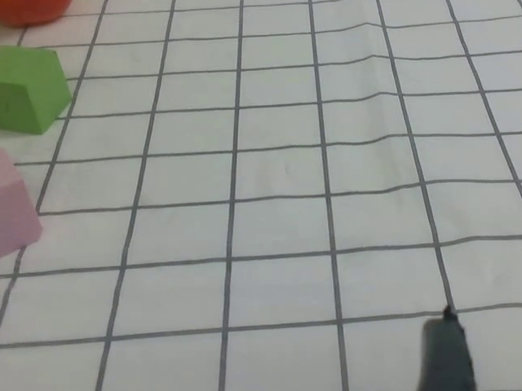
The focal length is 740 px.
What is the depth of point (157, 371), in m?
0.304
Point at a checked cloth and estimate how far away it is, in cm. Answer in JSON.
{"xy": [442, 93], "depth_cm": 44.0}
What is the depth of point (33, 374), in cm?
30.5
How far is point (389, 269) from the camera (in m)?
0.340
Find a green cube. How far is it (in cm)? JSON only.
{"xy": [19, 89], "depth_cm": 40.1}
